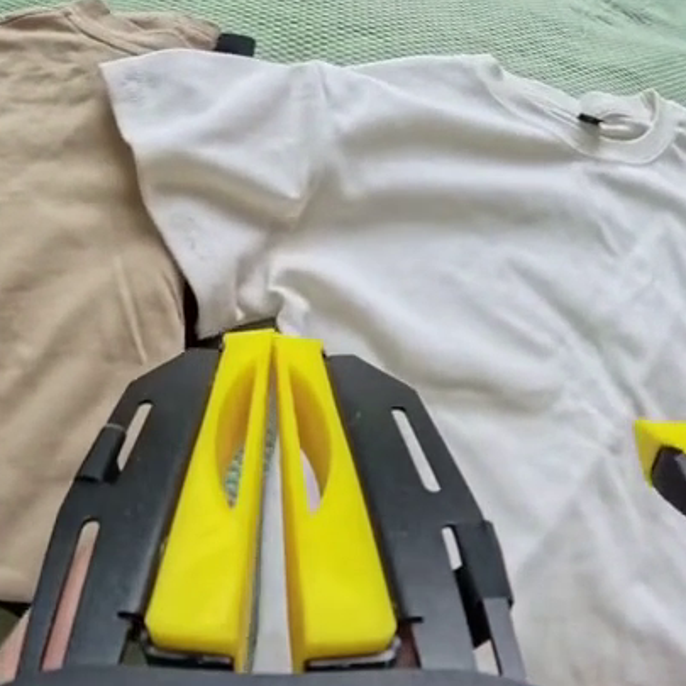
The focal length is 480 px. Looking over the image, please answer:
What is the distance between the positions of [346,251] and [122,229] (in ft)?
0.540

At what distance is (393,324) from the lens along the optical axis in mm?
348

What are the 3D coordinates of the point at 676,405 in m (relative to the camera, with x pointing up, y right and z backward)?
(-0.052, 0.298, -0.367)

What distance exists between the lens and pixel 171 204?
277 mm

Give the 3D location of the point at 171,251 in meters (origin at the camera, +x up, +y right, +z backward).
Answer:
(0.056, -0.102, -0.273)

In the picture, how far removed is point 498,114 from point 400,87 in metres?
0.093

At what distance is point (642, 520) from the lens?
0.343 meters

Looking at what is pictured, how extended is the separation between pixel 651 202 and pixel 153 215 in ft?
1.474

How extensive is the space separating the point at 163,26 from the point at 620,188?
16.81 inches

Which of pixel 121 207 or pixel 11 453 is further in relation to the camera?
pixel 121 207

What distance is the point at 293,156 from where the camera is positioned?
329 mm

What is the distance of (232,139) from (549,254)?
27.2 cm

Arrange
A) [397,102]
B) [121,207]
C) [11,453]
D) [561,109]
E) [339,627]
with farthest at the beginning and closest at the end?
[561,109], [397,102], [121,207], [11,453], [339,627]

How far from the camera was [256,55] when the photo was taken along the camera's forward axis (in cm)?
39.8

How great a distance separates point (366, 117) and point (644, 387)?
0.319 m

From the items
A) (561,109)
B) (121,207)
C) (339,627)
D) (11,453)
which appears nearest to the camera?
(339,627)

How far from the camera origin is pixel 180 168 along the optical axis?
0.910 feet

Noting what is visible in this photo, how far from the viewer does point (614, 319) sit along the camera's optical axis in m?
0.381

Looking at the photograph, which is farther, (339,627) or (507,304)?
(507,304)

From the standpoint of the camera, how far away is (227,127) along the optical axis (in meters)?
0.298

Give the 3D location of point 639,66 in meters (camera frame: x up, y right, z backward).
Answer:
(0.342, 0.380, -0.481)

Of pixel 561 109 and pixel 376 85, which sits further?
pixel 561 109

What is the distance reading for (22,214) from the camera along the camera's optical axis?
0.251m
